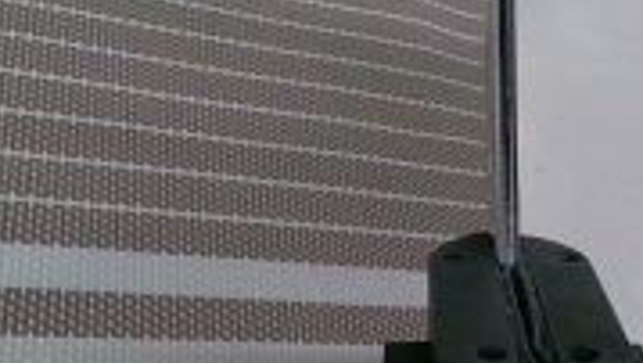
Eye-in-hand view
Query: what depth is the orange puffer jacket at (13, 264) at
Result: orange puffer jacket not found
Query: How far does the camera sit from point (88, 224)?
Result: 194 millimeters
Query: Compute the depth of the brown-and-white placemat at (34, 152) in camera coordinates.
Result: 202 millimeters
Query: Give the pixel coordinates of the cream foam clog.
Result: no cream foam clog visible
